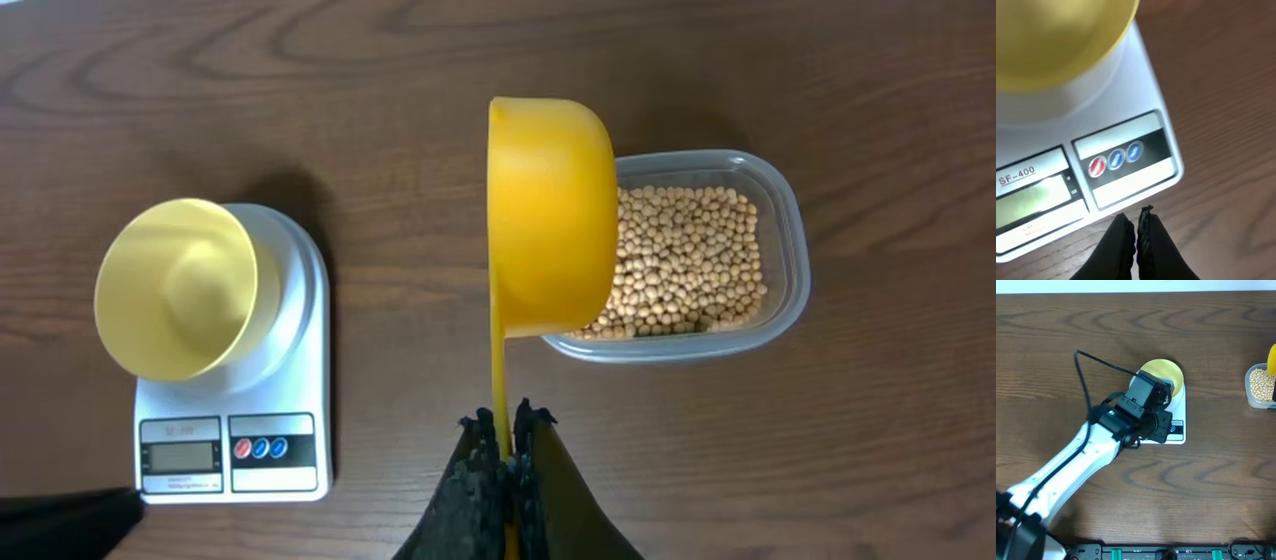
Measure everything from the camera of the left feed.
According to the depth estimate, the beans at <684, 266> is 12.2 inches from the camera.
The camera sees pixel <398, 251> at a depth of 15.4 inches.
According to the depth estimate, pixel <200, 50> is 18.0 inches from the camera.
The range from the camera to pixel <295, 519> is 14.4 inches.
